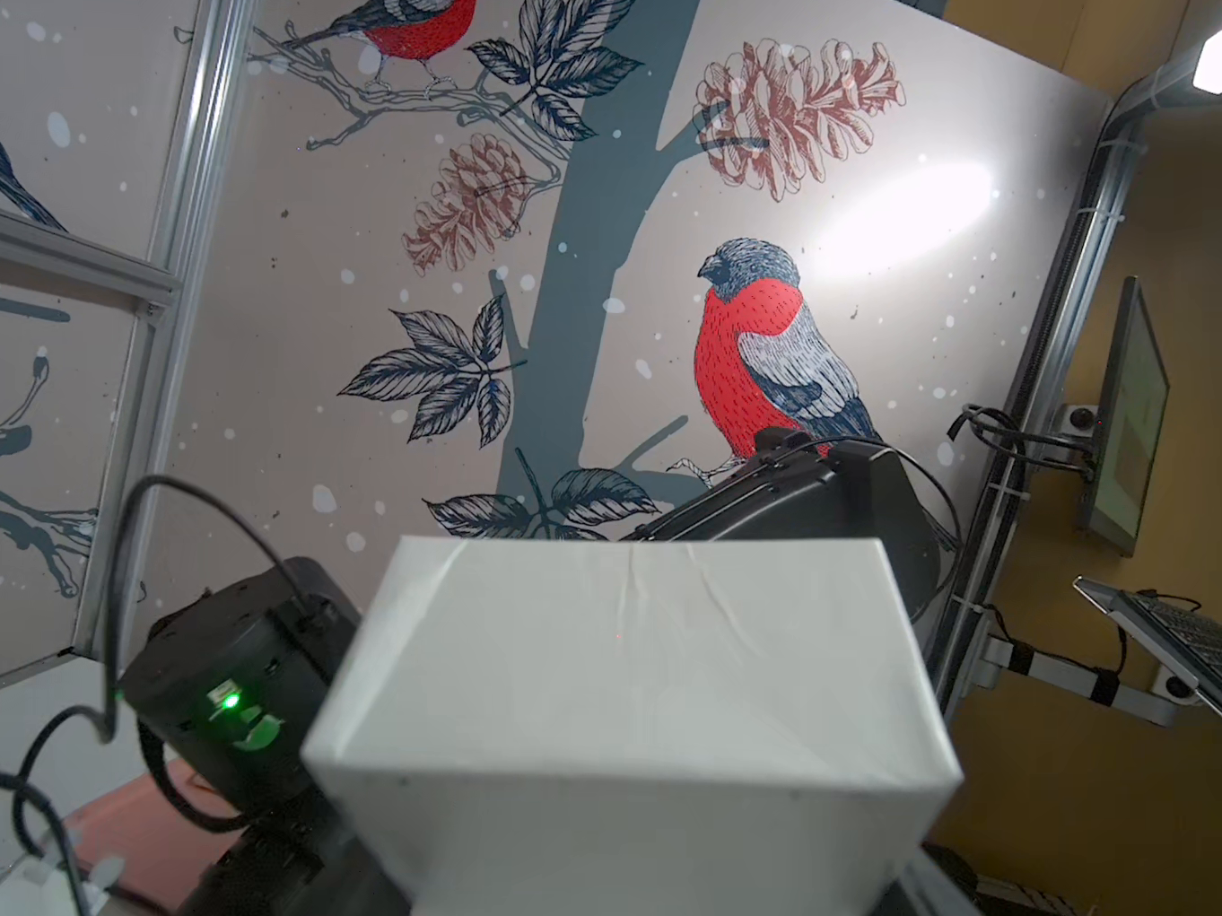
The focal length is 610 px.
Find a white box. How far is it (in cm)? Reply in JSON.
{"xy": [631, 747], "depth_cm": 6.7}
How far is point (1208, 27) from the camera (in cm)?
76.1
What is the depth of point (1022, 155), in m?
0.71
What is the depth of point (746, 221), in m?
0.70
